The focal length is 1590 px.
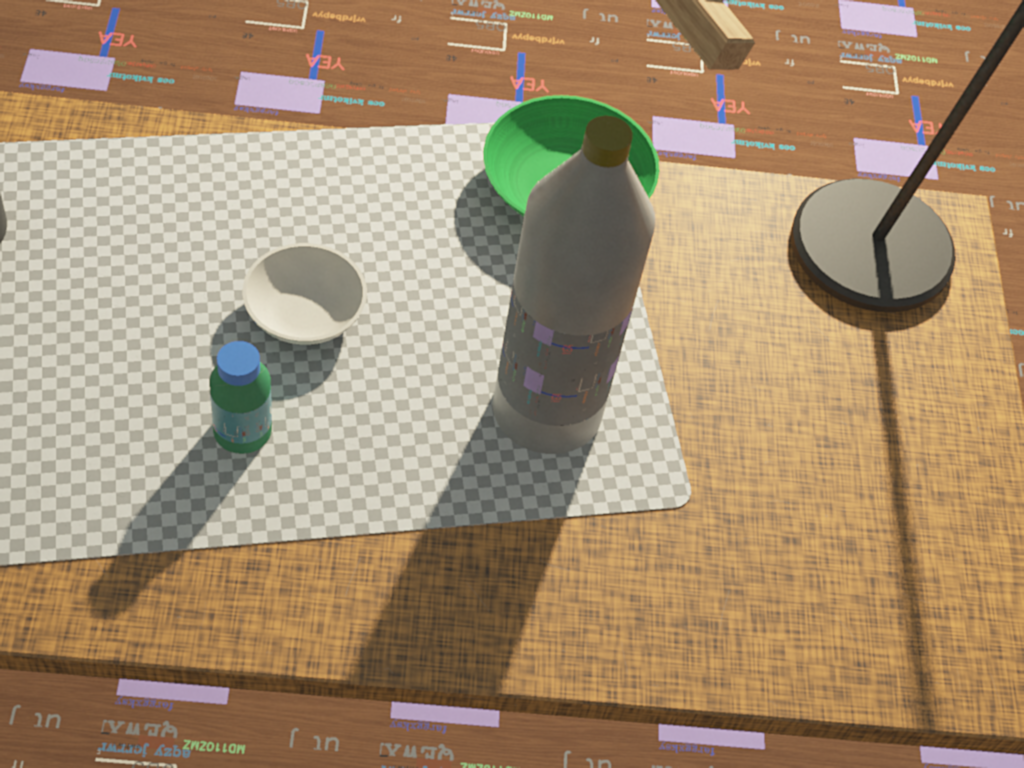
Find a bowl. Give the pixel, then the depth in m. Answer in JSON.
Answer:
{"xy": [304, 293], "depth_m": 1.291}

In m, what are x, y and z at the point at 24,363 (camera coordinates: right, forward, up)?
(-0.376, 1.229, 0.016)

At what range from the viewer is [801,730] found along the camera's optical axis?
114.2 cm

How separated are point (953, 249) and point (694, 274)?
0.756ft

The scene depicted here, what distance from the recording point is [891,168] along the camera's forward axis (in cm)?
242.9

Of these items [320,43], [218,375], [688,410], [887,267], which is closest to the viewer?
[218,375]

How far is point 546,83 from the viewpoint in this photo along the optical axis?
8.053ft

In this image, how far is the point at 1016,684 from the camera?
45.83 inches

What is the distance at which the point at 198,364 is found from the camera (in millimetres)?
1246

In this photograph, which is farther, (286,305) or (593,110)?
(593,110)

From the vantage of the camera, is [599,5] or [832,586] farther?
[599,5]

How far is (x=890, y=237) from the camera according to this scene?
137.7cm

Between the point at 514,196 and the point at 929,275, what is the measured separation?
0.36 meters

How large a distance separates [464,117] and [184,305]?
46.61 inches

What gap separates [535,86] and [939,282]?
3.940ft

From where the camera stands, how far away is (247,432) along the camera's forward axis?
3.875 ft

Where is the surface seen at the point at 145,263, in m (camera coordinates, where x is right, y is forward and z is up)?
(-0.298, 1.296, 0.098)

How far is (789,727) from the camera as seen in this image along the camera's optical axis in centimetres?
113.9
